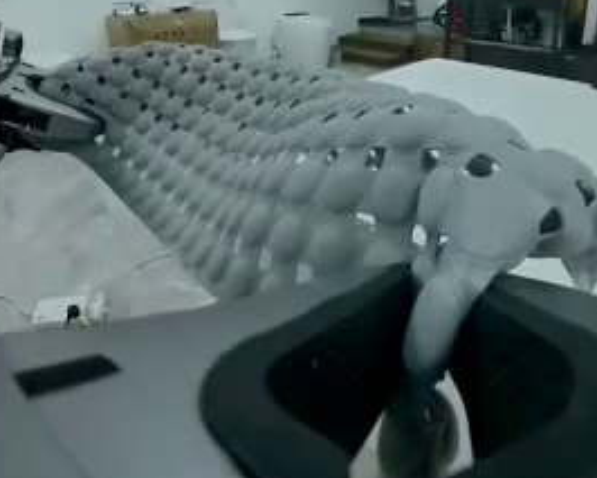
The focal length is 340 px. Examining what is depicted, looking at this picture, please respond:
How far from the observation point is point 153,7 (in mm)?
2376

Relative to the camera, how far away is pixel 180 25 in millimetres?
1890

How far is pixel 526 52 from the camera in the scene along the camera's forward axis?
1.899 meters

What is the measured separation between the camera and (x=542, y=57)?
1.863 meters

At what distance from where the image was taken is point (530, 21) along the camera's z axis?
2.121 meters

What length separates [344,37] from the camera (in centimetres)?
337.3

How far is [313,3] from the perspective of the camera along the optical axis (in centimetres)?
310.0

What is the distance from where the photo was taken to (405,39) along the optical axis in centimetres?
294.8

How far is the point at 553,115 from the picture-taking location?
0.605 metres
